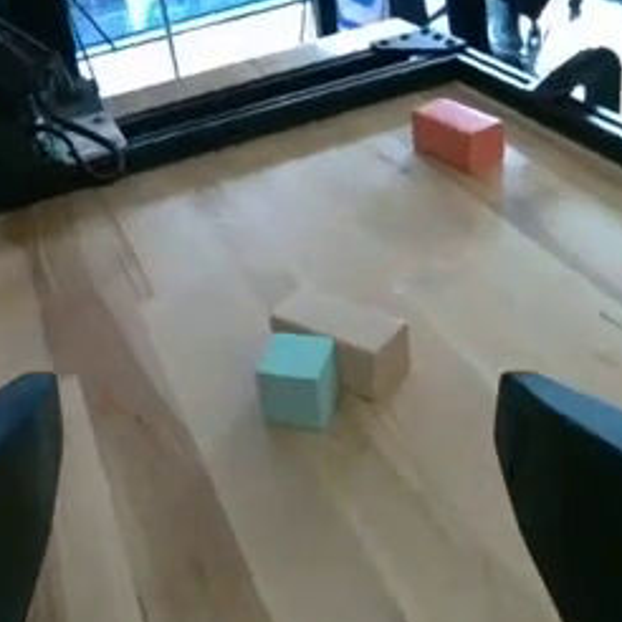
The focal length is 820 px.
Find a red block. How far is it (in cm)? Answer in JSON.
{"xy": [456, 132], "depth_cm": 53.8}
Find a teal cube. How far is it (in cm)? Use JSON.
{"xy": [299, 385], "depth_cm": 36.0}
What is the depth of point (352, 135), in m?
0.624
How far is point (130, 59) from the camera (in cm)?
335.4
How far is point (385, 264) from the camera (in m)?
0.472
